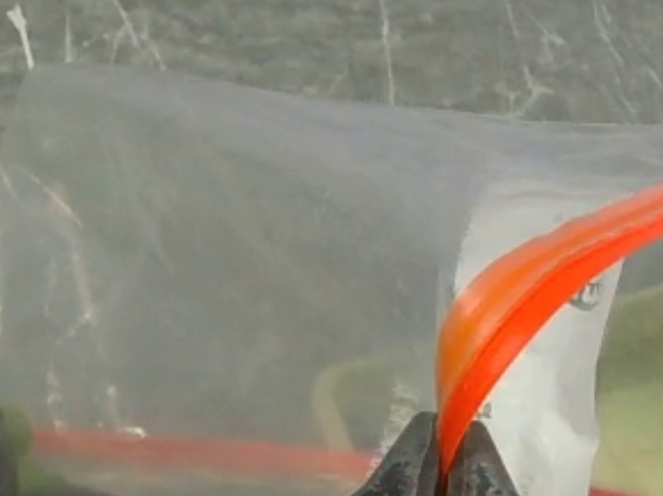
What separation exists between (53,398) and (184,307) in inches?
3.01

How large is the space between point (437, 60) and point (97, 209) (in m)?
0.275

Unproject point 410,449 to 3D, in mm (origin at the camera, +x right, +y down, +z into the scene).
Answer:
(11, 28, 125)

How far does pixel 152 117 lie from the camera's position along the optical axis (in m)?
0.521

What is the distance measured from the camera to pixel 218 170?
1.691 ft

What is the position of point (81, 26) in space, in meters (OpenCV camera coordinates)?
(-0.136, -0.122, 0.542)

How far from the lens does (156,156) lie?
50.8 cm

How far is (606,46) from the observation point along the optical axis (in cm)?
73.7

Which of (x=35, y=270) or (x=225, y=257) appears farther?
(x=225, y=257)

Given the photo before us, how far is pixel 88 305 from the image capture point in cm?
45.1

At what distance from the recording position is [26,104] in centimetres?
50.1

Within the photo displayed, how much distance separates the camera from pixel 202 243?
0.487 metres

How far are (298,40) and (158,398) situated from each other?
0.270 m

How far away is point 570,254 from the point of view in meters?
0.140

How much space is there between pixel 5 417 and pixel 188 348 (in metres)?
0.087

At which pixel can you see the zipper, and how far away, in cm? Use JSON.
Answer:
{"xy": [552, 273], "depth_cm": 13.6}
